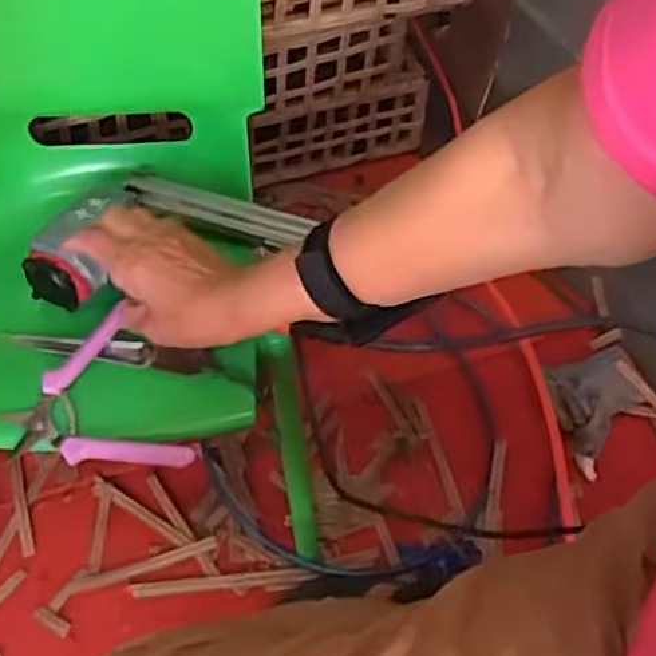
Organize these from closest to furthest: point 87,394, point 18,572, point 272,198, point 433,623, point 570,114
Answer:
point 570,114, point 433,623, point 87,394, point 18,572, point 272,198

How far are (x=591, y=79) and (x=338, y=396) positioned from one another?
24.86 inches

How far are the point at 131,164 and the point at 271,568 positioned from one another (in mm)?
422

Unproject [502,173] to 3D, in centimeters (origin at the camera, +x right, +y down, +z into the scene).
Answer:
(8.6, -7.8, 39.4)

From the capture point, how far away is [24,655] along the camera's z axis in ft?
2.52

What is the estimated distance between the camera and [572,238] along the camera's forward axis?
1.285 ft

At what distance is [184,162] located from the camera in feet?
2.45

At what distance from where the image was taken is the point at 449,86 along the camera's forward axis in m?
1.13

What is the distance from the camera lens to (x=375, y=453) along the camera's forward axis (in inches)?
35.10

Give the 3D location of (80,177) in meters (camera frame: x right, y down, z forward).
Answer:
(-0.234, -0.143, 0.723)

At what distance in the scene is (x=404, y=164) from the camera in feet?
3.74

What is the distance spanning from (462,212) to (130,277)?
0.776ft

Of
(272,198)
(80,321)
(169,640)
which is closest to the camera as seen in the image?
(169,640)

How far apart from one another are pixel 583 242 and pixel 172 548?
578 millimetres

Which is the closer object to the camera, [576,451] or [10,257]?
[10,257]

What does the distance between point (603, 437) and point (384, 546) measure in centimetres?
26.5

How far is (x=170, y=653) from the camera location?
421 millimetres

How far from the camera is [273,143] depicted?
1024 mm

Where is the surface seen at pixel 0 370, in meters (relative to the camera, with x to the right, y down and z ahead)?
(-0.270, 0.034, 0.644)

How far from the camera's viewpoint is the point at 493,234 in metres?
0.41

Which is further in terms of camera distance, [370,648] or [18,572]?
[18,572]

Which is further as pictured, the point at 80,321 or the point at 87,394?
the point at 80,321

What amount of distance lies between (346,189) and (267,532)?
19.05 inches
